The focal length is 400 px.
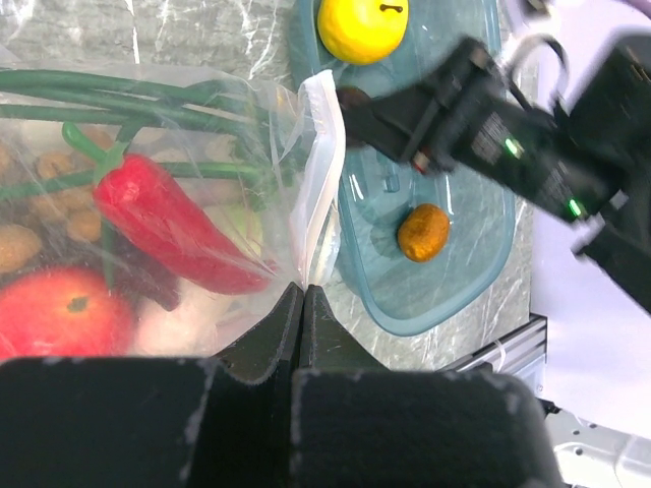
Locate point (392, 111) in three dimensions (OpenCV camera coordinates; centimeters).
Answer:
(5.2, -10.4, 30.7)

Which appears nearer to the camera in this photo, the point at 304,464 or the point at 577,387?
the point at 304,464

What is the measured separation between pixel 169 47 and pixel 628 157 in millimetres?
322

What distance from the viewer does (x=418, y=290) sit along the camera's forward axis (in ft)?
1.673

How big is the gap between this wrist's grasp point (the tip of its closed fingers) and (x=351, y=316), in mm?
306

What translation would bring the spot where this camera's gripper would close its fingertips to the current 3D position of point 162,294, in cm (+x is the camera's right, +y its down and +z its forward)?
(-11.4, 1.8, 14.5)

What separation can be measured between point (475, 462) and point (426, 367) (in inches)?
21.65

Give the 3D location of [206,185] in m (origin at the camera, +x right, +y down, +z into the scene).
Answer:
(-0.096, -0.050, 0.327)

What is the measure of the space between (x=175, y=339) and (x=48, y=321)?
84 mm

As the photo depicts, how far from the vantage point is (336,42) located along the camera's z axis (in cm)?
34.2

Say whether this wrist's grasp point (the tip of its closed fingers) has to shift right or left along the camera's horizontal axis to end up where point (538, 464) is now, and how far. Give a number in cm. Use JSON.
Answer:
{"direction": "right", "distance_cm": 2.2}

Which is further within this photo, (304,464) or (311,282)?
(311,282)

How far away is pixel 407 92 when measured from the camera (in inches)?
11.86

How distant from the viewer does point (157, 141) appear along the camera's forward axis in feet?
0.990

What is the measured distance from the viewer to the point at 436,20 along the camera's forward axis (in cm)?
47.1

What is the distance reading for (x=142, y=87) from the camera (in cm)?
29.4

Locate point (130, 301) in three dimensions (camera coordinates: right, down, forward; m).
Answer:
(-0.137, 0.039, 0.281)

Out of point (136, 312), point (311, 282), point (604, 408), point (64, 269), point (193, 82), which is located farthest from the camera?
point (604, 408)

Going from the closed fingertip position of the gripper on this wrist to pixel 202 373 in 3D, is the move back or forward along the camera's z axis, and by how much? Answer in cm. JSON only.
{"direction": "back", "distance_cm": 11.5}

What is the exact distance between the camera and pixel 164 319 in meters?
0.295

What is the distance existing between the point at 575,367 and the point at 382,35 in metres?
0.682

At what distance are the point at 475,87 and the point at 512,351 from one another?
1.759 feet

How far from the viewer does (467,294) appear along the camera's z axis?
0.421m

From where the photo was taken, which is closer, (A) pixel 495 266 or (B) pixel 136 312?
(B) pixel 136 312

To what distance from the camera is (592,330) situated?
679mm

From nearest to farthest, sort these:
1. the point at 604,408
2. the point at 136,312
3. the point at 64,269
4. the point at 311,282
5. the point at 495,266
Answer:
the point at 311,282
the point at 64,269
the point at 136,312
the point at 495,266
the point at 604,408

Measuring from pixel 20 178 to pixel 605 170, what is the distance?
0.375 m
